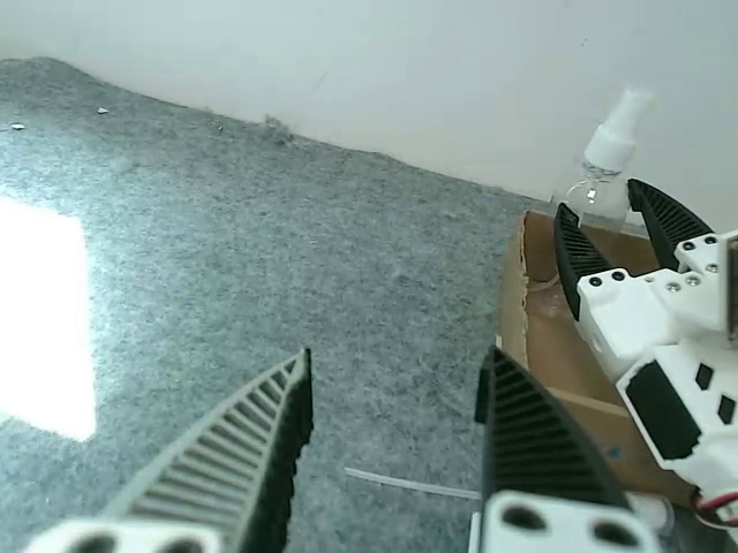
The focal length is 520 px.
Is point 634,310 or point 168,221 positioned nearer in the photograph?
point 634,310

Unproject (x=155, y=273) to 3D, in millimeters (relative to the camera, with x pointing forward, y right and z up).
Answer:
(288, -118, 4)

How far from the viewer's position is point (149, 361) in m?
0.245

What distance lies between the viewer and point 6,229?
0.997 ft

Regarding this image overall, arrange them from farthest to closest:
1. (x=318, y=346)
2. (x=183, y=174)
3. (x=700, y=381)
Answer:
(x=183, y=174) > (x=318, y=346) > (x=700, y=381)

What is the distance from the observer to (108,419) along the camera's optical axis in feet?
0.729

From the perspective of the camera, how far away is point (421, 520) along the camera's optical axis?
0.208 m

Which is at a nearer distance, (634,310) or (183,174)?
(634,310)

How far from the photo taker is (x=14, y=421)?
0.722 feet

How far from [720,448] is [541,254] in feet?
0.623

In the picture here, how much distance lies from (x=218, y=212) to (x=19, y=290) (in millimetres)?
119

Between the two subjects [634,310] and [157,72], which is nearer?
[634,310]

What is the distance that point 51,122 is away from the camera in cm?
38.8

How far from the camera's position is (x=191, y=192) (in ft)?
1.158

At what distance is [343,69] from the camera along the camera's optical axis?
439 mm

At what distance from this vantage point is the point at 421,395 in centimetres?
25.0

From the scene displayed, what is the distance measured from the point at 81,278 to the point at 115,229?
42mm

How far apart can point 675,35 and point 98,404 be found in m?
0.412

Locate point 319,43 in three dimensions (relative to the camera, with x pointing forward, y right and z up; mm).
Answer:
(430, -40, 196)

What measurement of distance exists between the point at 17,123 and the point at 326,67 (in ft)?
0.782

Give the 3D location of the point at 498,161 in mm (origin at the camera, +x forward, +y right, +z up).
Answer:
(453, 113, 104)

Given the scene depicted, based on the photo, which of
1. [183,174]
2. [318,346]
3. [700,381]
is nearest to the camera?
[700,381]

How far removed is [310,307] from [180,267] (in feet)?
0.257
